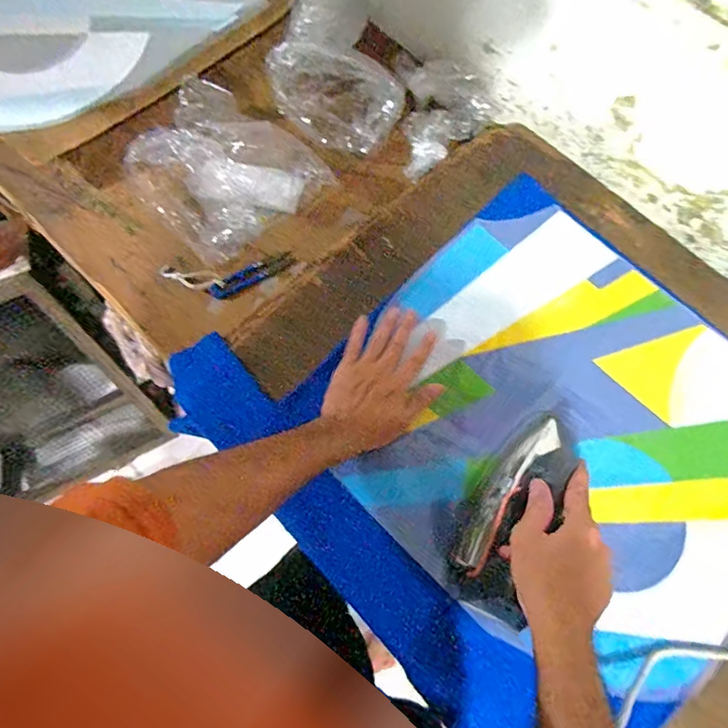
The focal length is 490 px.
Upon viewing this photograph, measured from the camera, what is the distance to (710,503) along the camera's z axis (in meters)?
0.552

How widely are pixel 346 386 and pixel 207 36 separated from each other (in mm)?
550

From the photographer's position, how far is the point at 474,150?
693 millimetres

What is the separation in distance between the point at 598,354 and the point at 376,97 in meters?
0.473

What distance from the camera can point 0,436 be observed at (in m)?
1.293

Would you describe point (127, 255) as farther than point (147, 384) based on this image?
No

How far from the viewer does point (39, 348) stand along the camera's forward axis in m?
1.100

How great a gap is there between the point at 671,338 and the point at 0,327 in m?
1.159

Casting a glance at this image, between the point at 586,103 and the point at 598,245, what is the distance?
18.6 cm

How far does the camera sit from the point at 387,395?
0.546 metres

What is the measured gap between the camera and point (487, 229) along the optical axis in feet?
2.129

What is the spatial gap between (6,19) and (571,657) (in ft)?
3.406

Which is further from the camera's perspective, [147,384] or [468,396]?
[147,384]

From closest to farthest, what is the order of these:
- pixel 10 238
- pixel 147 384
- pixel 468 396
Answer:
pixel 468 396 < pixel 10 238 < pixel 147 384

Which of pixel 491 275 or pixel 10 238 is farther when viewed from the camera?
pixel 10 238

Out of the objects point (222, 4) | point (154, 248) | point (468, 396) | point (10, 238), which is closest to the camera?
point (468, 396)

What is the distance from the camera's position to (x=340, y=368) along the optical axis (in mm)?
565

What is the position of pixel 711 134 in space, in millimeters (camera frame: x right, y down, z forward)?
(401, -264, 565)

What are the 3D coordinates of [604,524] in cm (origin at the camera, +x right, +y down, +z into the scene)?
(26.7, 17.9, 54.6)

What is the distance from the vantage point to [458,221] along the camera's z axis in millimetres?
663

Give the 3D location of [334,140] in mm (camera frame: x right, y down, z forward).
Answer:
(-44, -330, 724)

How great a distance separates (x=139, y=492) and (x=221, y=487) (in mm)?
70

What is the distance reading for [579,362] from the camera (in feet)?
1.993
